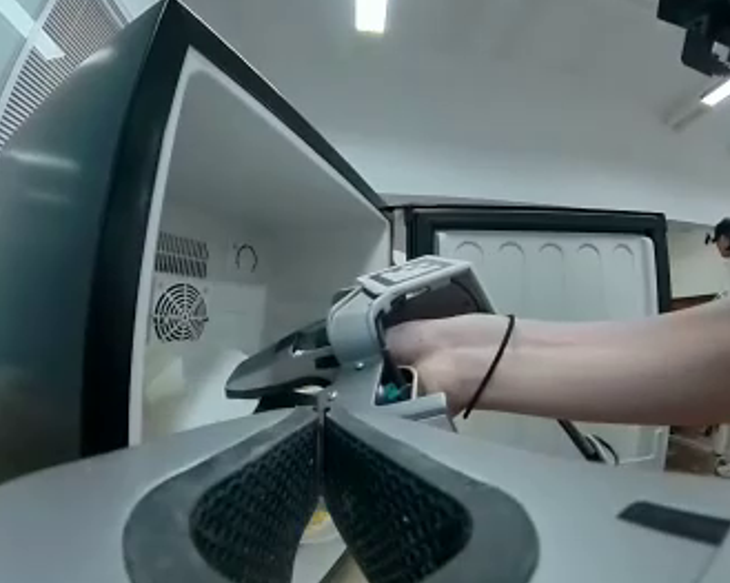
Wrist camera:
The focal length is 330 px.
i need the depth for the point at (x=138, y=455) 7.1 cm.
Tell me how far it is between the point at (x=140, y=129) and the point at (x=458, y=377). 20.1 cm.
Find the distance between the point at (x=365, y=358) and the camera. 18.5 cm.
